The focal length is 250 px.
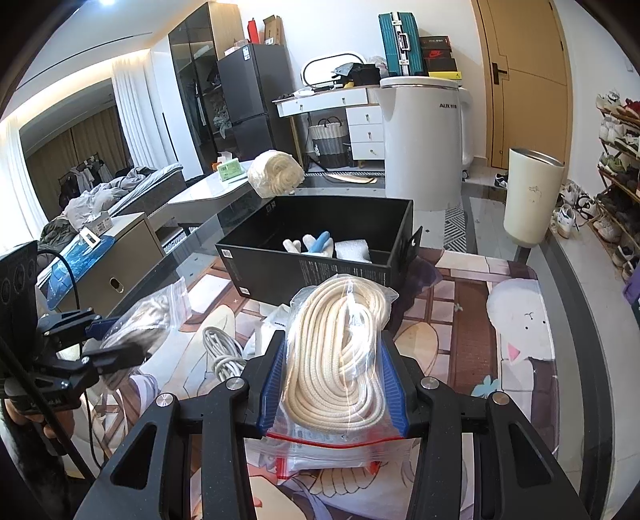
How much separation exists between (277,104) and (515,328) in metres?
2.360

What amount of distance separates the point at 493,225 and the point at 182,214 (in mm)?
1366

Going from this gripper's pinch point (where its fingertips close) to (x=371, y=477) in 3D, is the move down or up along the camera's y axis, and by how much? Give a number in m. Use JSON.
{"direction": "down", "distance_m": 0.093}

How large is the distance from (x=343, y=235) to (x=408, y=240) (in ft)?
0.294

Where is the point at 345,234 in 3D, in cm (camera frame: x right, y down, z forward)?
(1.7, -5.1, 29.2)

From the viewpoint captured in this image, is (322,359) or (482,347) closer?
(322,359)

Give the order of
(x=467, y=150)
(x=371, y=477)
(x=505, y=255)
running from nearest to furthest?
(x=371, y=477) < (x=505, y=255) < (x=467, y=150)

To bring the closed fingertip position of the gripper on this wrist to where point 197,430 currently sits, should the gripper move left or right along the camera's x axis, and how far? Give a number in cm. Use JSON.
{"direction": "left", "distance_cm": 4.5}

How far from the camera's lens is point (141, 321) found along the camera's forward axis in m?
0.136

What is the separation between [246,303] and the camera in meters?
0.262

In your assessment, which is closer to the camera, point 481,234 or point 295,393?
point 295,393

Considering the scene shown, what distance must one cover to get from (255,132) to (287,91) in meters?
0.553

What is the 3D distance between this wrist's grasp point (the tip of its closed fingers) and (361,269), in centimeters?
6.5

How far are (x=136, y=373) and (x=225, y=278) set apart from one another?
173mm

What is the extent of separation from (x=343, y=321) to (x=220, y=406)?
68 mm

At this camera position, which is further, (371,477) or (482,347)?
(482,347)

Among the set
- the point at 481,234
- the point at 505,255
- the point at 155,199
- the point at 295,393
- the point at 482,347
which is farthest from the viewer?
the point at 155,199

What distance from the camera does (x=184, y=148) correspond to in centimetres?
246.3

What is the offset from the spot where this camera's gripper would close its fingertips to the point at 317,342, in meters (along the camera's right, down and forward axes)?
(-0.008, -0.007, -0.019)

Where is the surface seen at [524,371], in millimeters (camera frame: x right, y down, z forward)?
(161, 79, 147)

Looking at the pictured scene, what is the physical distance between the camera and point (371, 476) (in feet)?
0.389

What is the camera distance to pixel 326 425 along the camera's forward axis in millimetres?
83

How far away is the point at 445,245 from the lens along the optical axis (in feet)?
0.971

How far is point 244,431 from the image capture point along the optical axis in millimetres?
62

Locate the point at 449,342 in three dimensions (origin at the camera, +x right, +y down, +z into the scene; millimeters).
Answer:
(100, 56, 188)

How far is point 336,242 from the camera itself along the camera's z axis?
0.998ft

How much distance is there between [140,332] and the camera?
0.131 meters
